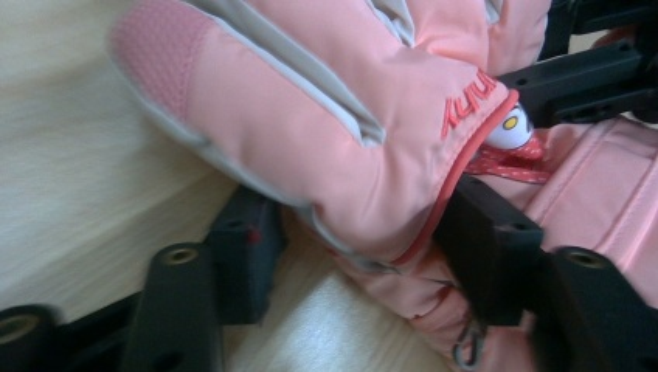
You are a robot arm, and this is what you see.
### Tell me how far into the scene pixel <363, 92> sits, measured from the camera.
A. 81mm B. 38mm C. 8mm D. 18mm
A.

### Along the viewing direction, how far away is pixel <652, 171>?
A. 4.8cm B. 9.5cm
B.

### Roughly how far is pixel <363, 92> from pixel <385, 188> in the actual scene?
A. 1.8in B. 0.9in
B.

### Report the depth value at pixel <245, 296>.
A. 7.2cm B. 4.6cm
A.

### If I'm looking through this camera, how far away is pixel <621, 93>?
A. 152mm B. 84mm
B.

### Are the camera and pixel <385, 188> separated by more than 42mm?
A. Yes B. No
A.

